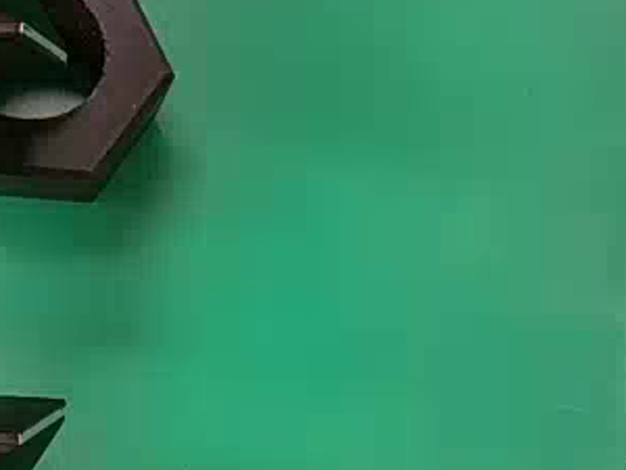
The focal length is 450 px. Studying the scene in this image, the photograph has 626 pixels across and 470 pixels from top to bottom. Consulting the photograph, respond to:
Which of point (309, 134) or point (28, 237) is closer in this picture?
point (28, 237)

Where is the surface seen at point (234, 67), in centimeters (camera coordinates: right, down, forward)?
(-3.9, -8.4, 22.3)

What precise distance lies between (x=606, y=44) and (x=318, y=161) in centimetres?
29.4

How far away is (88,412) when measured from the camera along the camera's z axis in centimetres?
18.0

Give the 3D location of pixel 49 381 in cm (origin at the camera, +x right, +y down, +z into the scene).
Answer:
(-10.6, 5.9, 17.4)

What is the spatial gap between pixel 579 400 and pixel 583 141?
0.622 ft

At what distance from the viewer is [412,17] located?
282mm

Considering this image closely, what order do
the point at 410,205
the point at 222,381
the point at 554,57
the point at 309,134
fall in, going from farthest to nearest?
the point at 554,57, the point at 410,205, the point at 309,134, the point at 222,381

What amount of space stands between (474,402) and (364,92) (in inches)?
7.75

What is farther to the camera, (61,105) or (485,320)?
(485,320)

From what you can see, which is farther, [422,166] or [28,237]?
[422,166]

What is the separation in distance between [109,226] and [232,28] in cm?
11.7

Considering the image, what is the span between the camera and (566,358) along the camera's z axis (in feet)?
1.06

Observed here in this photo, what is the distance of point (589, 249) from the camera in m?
0.34

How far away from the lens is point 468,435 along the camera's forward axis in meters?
0.28

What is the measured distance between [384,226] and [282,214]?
0.210ft

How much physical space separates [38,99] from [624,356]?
0.42 meters

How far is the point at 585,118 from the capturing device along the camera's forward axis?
357mm

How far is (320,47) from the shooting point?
0.25 m

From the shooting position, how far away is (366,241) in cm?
25.3

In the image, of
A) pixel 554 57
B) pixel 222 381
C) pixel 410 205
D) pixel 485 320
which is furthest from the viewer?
pixel 554 57

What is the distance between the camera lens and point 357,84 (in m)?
0.26

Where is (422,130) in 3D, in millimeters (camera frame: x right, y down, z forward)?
(66, -63, 278)
